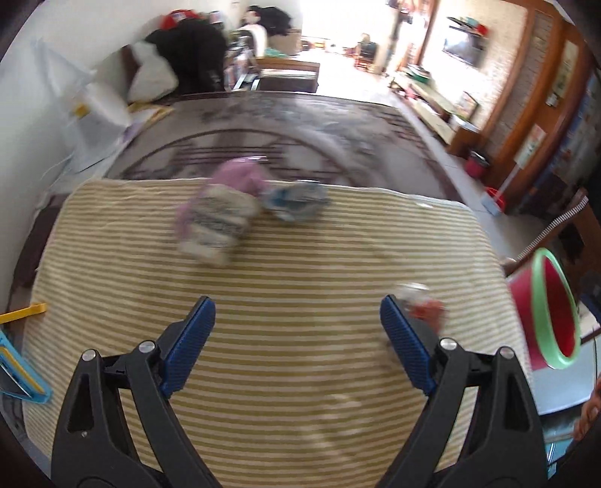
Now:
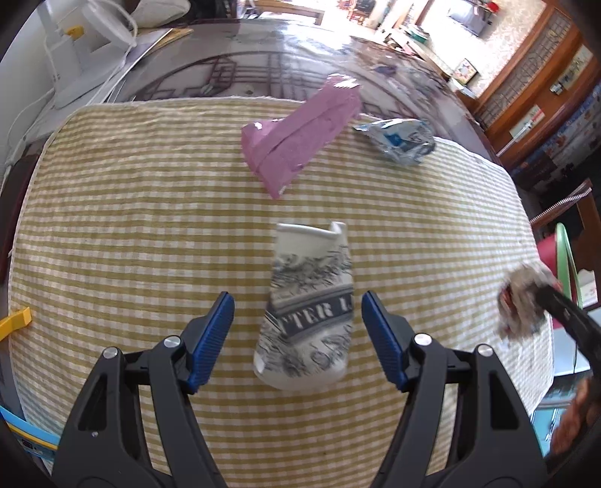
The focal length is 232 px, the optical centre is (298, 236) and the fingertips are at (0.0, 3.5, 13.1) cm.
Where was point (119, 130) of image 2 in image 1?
[110, 201]
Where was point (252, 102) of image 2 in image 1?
[192, 183]
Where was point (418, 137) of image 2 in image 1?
[306, 196]
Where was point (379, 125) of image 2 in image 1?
[270, 192]
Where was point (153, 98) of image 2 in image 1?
[133, 177]
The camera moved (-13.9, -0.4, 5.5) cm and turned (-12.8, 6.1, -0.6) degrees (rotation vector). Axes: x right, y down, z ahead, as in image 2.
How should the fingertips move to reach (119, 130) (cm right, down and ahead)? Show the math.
In image 1: (110, 201)
Lens distortion: too large to triangulate
Depth ≈ 16.7 cm
Right of the camera ≈ -18.7 cm
Down from the camera ≈ -11.0 cm
Offset = (right, down, depth) − fingertips = (-18.7, -11.0, 16.7) − (0.0, 3.5, 13.1) = (-18.7, -14.5, 3.6) cm
Would closing now pinch that exact spot? no
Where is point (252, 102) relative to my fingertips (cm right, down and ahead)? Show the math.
In image 1: (192, 183)
Lens distortion: too large to triangulate
Depth ≈ 21.4 cm
Right of the camera ≈ -4.9 cm
Down from the camera ≈ -14.2 cm
Offset = (right, down, depth) − fingertips = (-4.9, -14.2, 21.4) − (0.0, 3.5, 13.1) = (-4.9, -17.7, 8.3) cm
Would closing now pinch that exact spot? no
